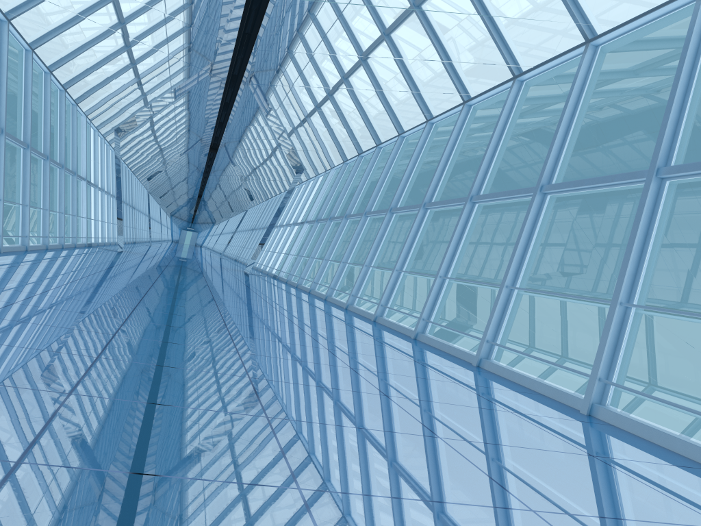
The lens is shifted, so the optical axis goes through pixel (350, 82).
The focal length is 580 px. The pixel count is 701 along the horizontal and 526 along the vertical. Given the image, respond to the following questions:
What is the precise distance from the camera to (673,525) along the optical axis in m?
2.55

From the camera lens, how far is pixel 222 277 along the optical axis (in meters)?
16.2

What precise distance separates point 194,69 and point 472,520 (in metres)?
8.93

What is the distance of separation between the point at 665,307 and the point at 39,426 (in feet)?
159

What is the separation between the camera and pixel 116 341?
175 inches

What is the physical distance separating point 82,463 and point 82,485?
0.20 m

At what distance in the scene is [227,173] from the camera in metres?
24.4

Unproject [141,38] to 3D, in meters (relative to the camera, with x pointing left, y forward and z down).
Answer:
(3.52, 9.75, -0.73)

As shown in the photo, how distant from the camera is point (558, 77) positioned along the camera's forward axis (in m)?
44.5

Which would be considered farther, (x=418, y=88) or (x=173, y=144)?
(x=173, y=144)

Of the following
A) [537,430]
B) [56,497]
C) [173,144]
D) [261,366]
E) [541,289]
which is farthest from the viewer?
[541,289]

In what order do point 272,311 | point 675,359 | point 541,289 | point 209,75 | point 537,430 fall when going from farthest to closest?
point 675,359 > point 541,289 > point 209,75 > point 272,311 > point 537,430

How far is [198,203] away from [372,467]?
4688 centimetres

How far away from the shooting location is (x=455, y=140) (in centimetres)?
1181

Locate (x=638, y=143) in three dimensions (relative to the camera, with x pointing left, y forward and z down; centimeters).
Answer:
(-2247, 4525, 477)

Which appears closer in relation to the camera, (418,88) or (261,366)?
(261,366)

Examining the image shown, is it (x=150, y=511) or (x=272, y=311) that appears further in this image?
(x=272, y=311)

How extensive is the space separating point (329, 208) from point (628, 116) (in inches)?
1039

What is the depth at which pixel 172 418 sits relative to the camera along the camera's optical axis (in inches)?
110

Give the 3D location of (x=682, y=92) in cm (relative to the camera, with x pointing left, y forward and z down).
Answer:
(-346, 604, 10)

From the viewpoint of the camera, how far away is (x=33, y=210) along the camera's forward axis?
82.5ft

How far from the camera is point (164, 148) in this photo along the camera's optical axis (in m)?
21.6

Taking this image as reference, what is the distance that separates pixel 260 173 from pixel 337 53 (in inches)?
666
